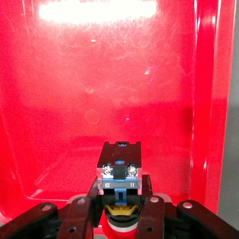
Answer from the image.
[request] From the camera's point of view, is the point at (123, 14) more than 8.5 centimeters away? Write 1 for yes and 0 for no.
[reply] 1
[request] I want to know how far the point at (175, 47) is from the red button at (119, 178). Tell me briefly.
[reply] That's roughly 13.3 centimeters.
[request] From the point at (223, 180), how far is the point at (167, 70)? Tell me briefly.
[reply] Close to 14.1 centimeters.
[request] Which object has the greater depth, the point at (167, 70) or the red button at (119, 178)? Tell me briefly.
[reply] The point at (167, 70) is farther.
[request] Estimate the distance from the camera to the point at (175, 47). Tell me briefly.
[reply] 18.0 centimeters, roughly.
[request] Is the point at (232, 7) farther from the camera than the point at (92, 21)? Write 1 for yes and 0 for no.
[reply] 0
